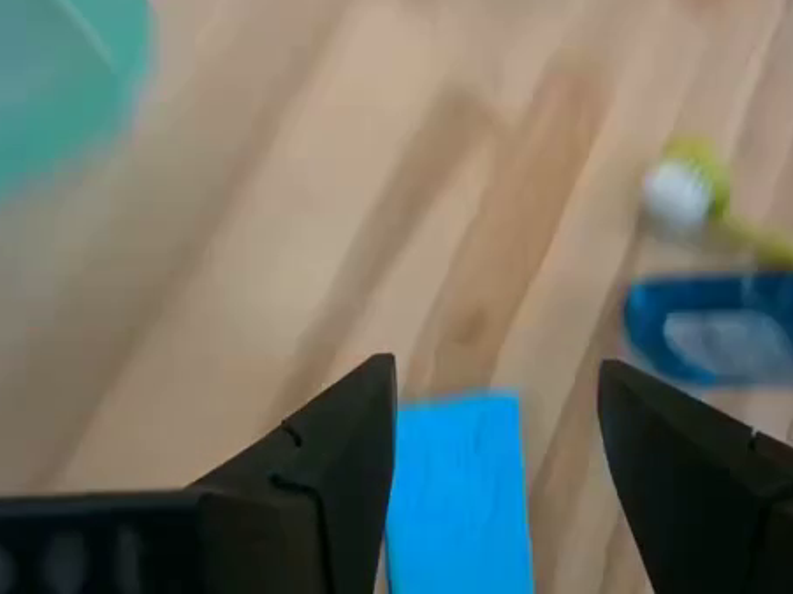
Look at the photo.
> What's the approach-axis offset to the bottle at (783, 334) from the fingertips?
10.7 centimeters.
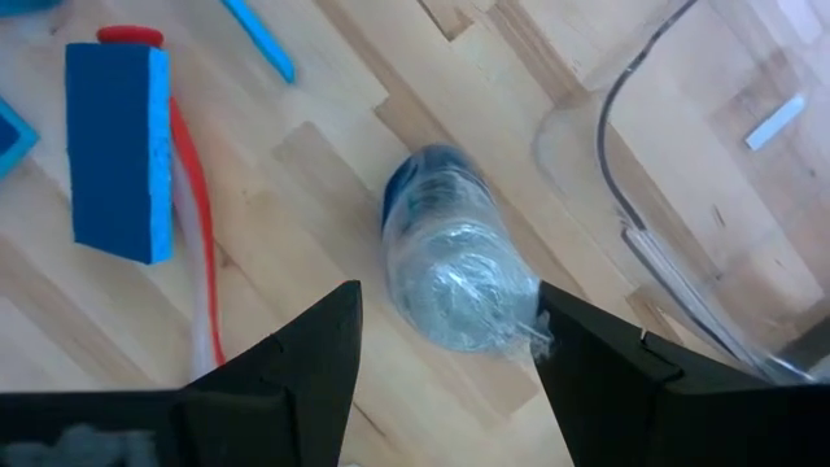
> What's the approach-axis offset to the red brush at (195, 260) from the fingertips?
12.7 centimeters.
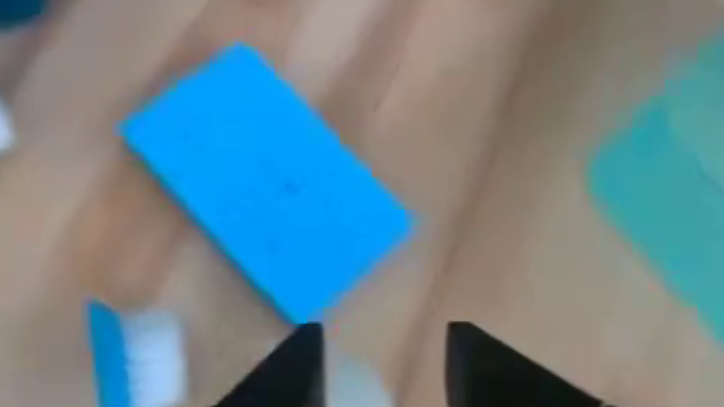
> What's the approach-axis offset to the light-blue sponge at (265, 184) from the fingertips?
15.1 centimeters.
